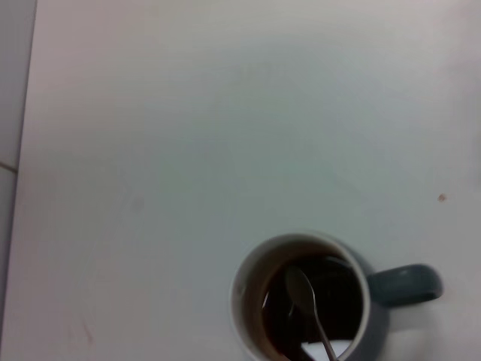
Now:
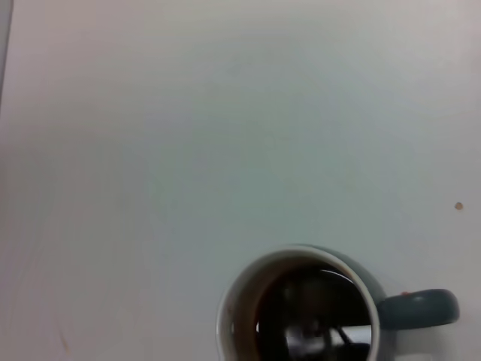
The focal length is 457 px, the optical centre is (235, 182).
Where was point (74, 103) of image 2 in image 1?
[92, 116]
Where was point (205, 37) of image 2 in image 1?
[211, 53]
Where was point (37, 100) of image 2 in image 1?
[57, 114]
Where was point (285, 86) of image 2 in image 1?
[285, 95]
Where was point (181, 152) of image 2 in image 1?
[191, 157]
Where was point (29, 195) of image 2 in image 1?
[52, 201]
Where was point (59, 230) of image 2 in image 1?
[81, 231]
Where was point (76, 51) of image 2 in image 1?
[92, 69]
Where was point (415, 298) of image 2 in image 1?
[401, 272]
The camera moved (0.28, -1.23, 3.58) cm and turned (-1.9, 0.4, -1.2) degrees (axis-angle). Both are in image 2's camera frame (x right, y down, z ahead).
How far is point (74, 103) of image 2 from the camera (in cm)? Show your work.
In image 1: (92, 116)
Lens distortion: small
Corrected for the turn = (92, 116) rotated by (1.9, -0.4, 1.2) degrees = (89, 97)
Shift in x = 89 − 74 = 15 px
Pixels from centre = 89 − 235 = -146 px
Depth = (focal length × move right − pixels from centre × move ahead) ÷ shift = (457 × 0.28 − (-146) × 3.58) ÷ 15 = (127.96 − (-522.68)) ÷ 15 = 650.64 ÷ 15 = 43.4 cm
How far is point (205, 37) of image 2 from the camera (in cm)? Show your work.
In image 1: (211, 53)
Lens distortion: small
Corrected for the turn = (211, 53) rotated by (1.9, -0.4, 1.2) degrees = (210, 36)
Shift in x = 210 − 205 = 5 px, too small to triangulate
Depth ≈ 40.2 cm
